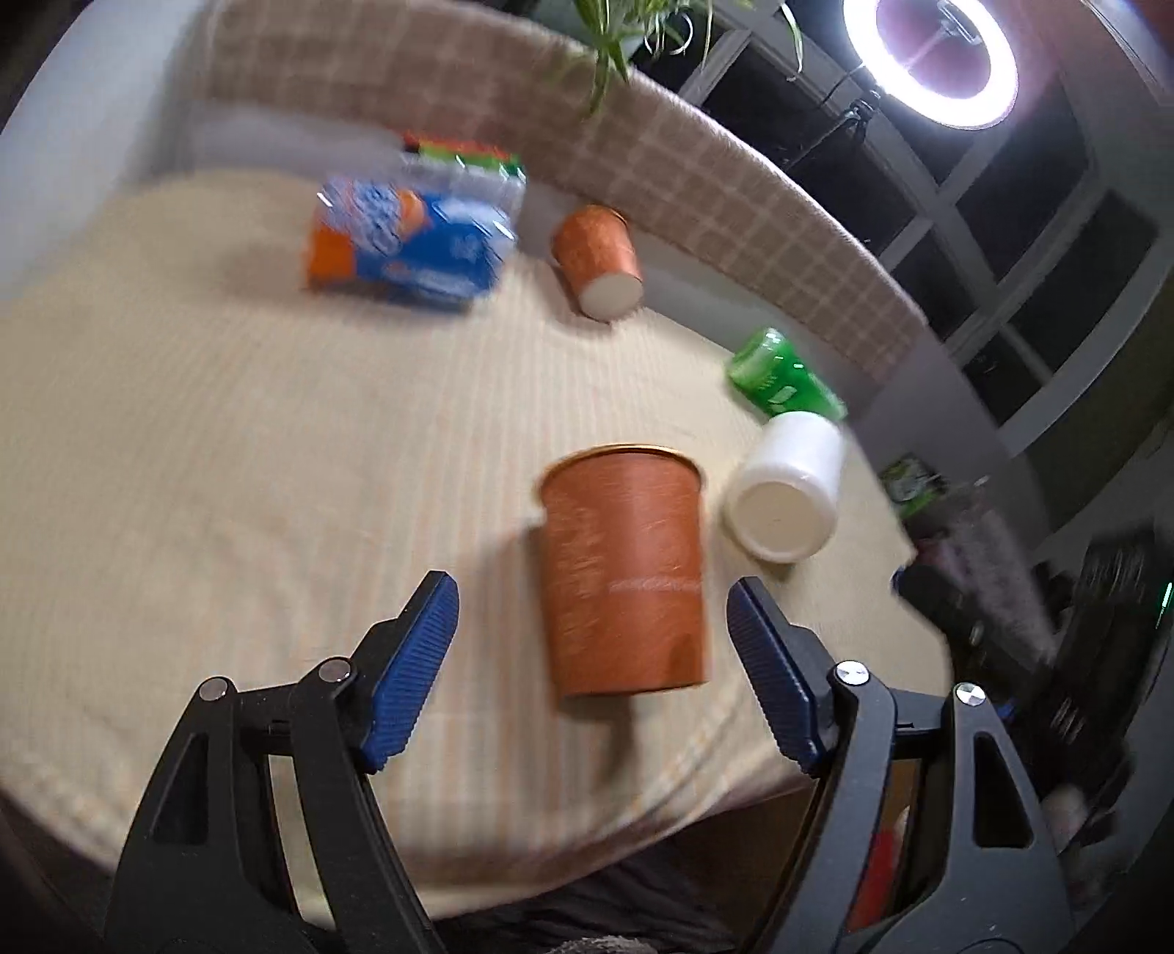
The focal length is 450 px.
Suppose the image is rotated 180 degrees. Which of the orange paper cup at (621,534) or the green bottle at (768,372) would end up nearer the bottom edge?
the green bottle

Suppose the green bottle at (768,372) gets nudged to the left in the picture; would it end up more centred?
yes

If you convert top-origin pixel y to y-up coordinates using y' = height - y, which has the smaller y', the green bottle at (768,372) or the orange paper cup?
the orange paper cup

